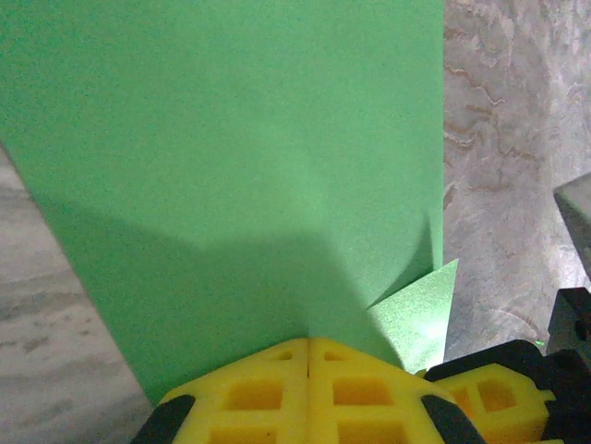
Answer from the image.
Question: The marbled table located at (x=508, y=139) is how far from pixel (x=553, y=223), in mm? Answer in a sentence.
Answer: The Euclidean distance from pixel (x=553, y=223) to the marbled table located at (x=508, y=139) measures 117mm.

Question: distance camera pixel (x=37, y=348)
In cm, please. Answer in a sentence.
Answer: The distance from the camera to pixel (x=37, y=348) is 5cm.

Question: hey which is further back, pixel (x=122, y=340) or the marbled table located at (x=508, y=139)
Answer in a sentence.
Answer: Seen from the camera, of pixel (x=122, y=340) and the marbled table located at (x=508, y=139) the further one is the marbled table located at (x=508, y=139).

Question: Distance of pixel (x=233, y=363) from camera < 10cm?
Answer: yes

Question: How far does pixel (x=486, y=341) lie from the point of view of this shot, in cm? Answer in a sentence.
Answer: The depth of pixel (x=486, y=341) is 19cm.

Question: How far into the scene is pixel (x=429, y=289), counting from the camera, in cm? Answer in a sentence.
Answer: The camera is separated from pixel (x=429, y=289) by 13cm.

